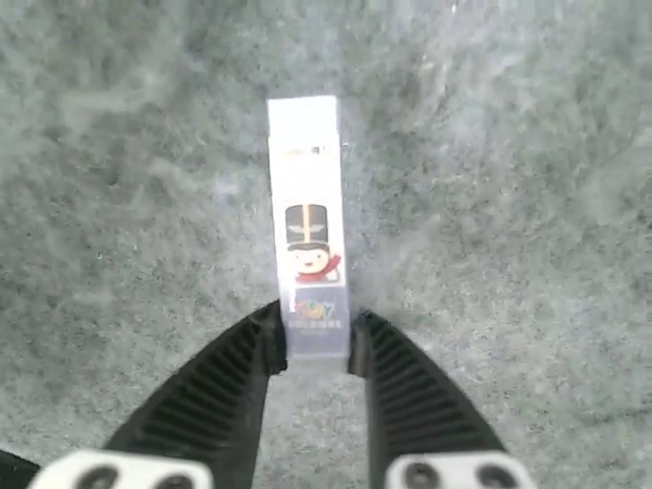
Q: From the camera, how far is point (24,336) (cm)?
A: 18.9 cm.
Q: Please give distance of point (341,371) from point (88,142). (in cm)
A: 12.9 cm.
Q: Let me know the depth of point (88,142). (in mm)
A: 157 mm.
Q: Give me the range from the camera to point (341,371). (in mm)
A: 194 mm.
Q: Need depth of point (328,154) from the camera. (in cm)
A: 11.5 cm.
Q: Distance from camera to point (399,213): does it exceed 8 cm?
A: Yes.
